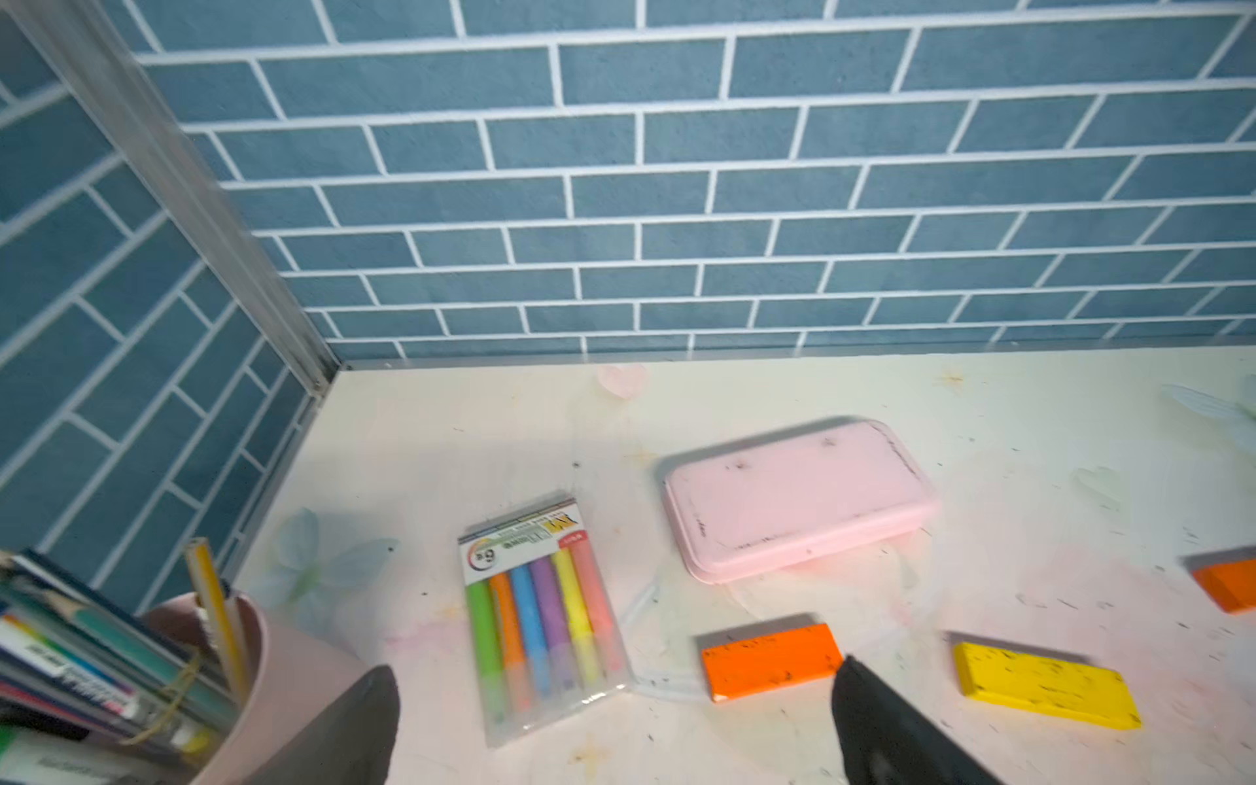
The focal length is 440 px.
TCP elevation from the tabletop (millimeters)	230
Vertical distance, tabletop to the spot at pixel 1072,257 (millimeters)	85
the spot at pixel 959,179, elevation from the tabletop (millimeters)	159
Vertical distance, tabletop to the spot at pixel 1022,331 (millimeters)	0
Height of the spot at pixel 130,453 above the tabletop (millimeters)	77
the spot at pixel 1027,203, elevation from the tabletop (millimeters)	137
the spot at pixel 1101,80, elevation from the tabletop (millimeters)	219
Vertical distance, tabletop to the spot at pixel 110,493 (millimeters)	70
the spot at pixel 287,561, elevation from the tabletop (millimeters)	0
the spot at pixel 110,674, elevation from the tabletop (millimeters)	132
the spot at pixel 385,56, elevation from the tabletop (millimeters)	252
